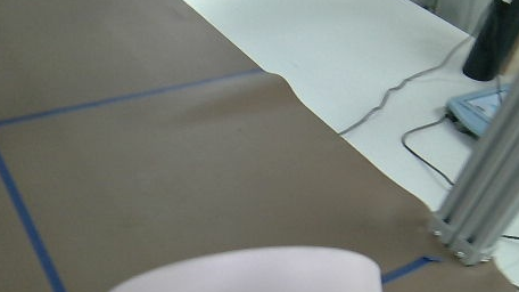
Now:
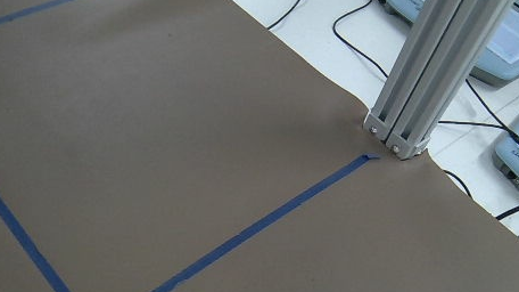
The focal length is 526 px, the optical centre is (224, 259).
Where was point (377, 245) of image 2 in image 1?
out of view
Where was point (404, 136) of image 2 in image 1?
[469, 240]
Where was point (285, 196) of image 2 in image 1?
hidden
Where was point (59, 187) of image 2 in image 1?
[111, 255]
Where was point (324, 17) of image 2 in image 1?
[394, 130]
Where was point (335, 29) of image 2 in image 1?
[404, 141]
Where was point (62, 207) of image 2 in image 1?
[110, 274]
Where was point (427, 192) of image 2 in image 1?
out of view
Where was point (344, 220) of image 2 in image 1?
out of view
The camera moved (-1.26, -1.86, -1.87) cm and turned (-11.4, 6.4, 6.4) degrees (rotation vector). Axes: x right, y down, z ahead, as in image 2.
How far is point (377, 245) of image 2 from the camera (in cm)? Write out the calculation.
Same point in image 1: out of view, so can't triangulate
Depth ≈ 51.1 cm
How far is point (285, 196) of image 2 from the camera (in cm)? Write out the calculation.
Same point in image 1: hidden, so can't triangulate
Depth ≈ 52.9 cm
